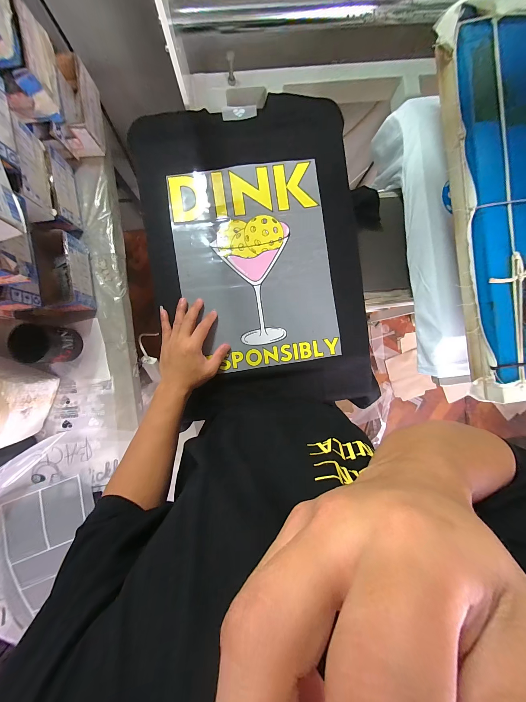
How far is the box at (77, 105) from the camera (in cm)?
53.1
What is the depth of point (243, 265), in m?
0.46
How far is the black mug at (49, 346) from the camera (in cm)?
51.2
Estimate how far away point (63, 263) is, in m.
0.50
